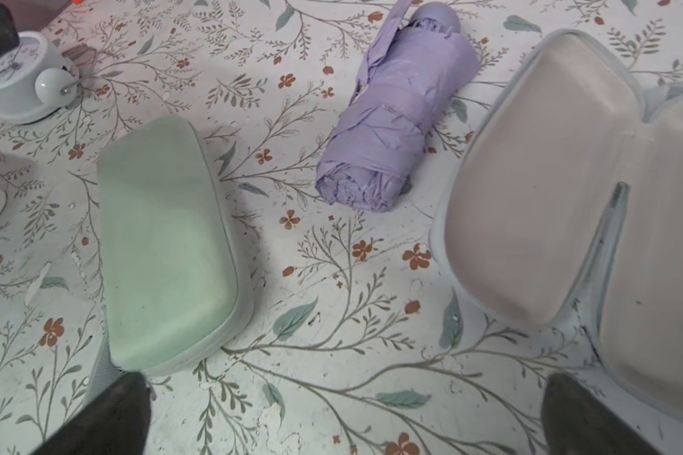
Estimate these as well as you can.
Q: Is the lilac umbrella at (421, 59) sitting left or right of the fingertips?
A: right
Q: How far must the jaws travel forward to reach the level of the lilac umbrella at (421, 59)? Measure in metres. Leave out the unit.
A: 0.222
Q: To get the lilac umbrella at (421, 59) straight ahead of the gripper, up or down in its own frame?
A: up
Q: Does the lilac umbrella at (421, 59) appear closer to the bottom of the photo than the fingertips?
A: no
